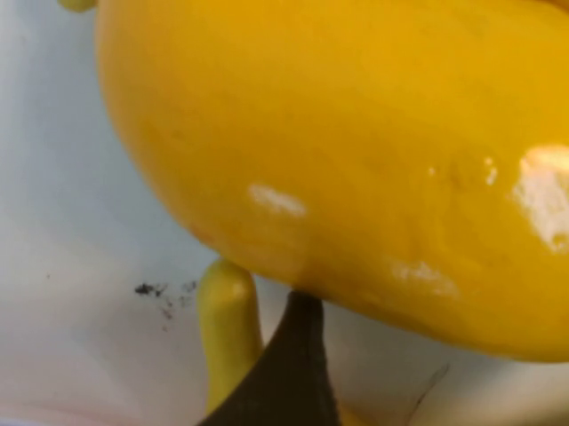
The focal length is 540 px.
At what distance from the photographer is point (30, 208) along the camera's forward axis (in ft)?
0.470

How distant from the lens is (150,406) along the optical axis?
15.2 cm

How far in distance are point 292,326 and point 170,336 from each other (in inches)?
2.69

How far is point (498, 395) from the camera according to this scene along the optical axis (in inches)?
5.78

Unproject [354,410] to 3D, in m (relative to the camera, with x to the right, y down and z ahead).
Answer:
(0.009, 0.023, 0.065)

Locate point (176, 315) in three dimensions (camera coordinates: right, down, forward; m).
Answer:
(-0.029, 0.026, 0.147)

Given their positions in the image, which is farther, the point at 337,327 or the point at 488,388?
the point at 488,388

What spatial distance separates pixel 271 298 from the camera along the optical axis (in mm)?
143

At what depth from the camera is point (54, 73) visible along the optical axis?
0.448 ft

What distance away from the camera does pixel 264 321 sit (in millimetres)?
145

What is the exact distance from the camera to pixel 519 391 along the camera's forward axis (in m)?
0.146

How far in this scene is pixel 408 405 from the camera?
0.149 meters

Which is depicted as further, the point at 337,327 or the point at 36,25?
the point at 36,25

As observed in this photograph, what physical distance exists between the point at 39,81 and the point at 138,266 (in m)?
0.054

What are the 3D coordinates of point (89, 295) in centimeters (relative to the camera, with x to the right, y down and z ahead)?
(-5.2, 2.0, 14.7)

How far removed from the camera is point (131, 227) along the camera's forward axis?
0.143 m

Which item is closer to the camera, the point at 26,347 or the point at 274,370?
the point at 274,370

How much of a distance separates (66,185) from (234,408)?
0.097 m

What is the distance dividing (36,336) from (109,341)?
20 mm

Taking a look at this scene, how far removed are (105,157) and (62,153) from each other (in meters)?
0.011
